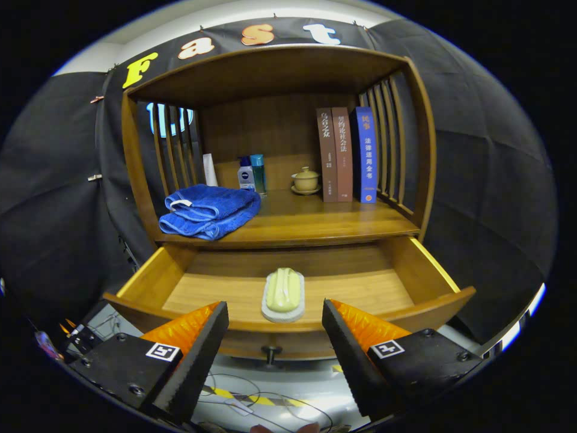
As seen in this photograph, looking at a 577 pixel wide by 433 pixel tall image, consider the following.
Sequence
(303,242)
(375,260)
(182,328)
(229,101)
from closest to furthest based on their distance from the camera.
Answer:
1. (182,328)
2. (303,242)
3. (375,260)
4. (229,101)

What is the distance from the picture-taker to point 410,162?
680 mm

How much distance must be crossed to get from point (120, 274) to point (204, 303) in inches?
48.56

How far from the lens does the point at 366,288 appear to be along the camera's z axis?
0.33m

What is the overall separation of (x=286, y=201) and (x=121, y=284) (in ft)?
4.59

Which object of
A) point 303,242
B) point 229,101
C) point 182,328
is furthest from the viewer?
point 229,101

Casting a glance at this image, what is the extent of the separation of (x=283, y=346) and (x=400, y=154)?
42.7 cm

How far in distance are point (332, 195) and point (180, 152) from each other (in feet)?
1.38

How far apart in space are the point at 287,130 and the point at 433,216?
79.2 centimetres

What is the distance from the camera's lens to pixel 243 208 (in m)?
0.41

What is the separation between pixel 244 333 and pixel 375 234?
26.3 centimetres

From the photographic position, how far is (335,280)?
1.176 ft

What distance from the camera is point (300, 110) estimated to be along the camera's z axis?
524mm

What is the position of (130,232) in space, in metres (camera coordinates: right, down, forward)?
(-1.055, 0.110, 1.008)

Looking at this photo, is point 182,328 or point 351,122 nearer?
point 182,328

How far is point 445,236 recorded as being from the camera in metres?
0.71

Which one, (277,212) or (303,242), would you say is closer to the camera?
(303,242)

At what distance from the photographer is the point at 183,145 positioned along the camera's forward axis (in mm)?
452

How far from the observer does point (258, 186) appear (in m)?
0.57

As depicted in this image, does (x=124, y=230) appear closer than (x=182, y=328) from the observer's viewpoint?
No

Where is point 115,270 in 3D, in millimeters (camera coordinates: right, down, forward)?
(-1196, 422, 919)

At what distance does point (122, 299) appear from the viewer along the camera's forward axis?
0.592 feet

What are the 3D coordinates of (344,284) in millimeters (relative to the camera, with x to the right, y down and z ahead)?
(109, 147, 347)
